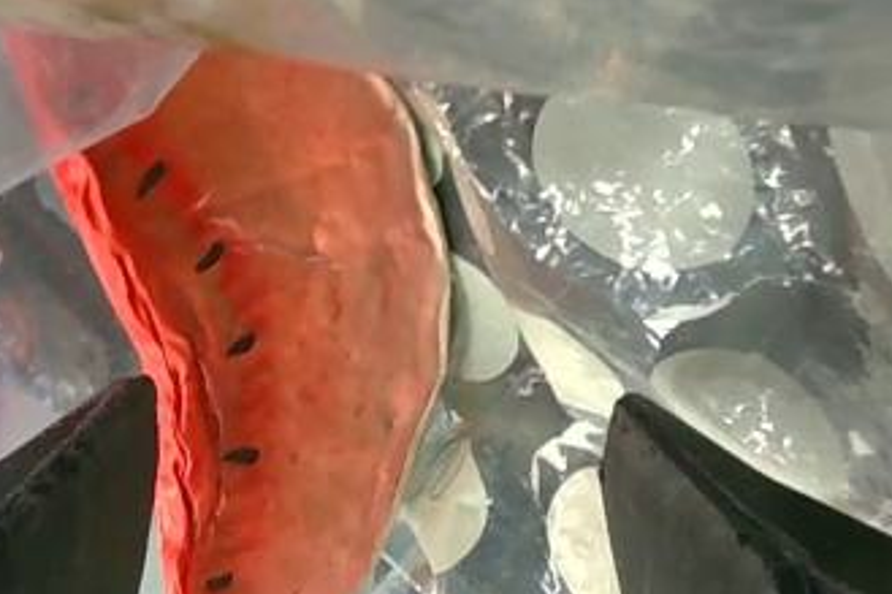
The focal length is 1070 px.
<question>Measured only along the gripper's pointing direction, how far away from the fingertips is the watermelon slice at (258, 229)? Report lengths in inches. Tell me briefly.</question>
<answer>The watermelon slice at (258, 229): 2.1in.</answer>
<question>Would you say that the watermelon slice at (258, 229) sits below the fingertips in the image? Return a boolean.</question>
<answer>False.</answer>
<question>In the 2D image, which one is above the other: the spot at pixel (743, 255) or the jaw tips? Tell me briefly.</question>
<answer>The spot at pixel (743, 255) appears above the jaw tips in the 2D image.</answer>
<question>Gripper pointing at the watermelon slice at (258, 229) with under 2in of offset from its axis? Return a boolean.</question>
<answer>True</answer>
